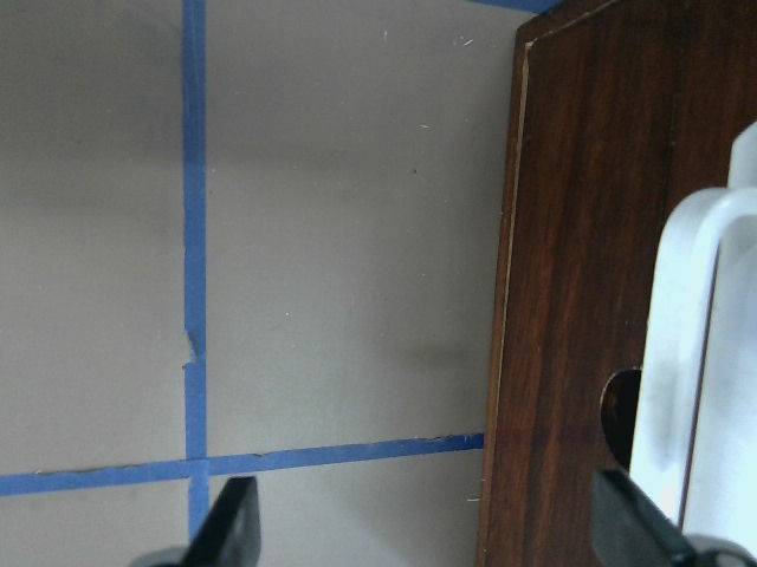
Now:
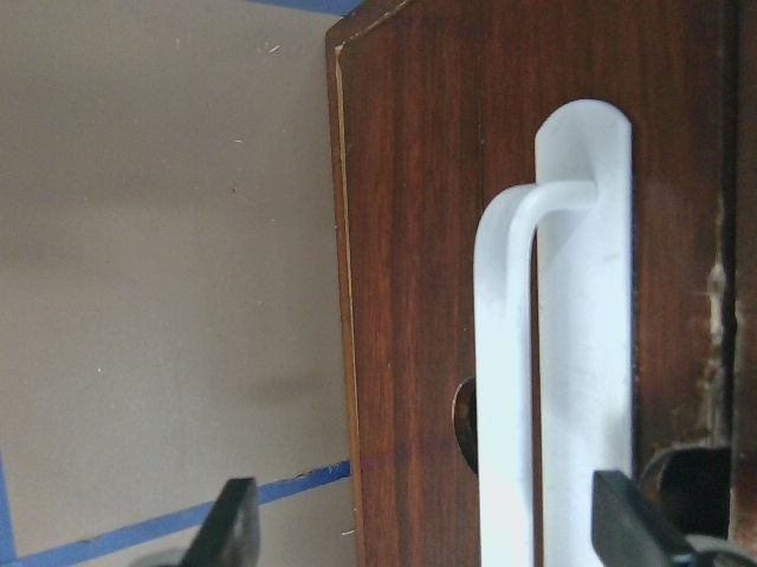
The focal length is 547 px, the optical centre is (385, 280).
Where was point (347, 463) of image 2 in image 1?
[481, 435]
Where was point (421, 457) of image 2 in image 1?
[561, 439]
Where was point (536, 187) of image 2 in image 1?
[730, 191]
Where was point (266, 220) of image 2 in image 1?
[440, 200]
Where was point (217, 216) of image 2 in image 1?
[398, 193]
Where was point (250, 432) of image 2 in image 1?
[400, 390]
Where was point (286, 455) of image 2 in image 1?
[428, 417]
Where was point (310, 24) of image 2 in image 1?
[504, 20]
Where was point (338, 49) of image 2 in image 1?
[529, 45]
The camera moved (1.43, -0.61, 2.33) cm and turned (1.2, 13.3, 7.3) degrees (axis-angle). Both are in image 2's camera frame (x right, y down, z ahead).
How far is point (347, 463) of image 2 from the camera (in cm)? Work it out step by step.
Same point in image 1: (481, 435)
Lens distortion: small
With the camera's turn undone = (481, 435) rotated by (-1.2, -13.3, -7.3) degrees = (373, 439)
Parallax in x = 373 - 347 = 26 px
Pixels from centre = 373 - 385 = -12 px
Depth = (focal length * move right - pixels from centre * move ahead) / parallax = (547 * 1.43 - (-12) * 2.33) / 26 = (782.21 - (-27.96)) / 26 = 810.17 / 26 = 31.2 cm
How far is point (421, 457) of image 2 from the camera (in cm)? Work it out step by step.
Same point in image 1: (561, 439)
Lens distortion: small
With the camera's turn undone = (561, 439) rotated by (-1.2, -13.3, -7.3) degrees = (448, 429)
Parallax in y = 429 - 457 = -28 px
Pixels from centre = 429 - 280 = 149 px
Depth = (focal length * move down - pixels from centre * move ahead) / parallax = (547 * (-0.61) - 149 * 2.33) / (-28) = (-333.67 - 347.17) / (-28) = -680.84 / (-28) = 24.3 cm
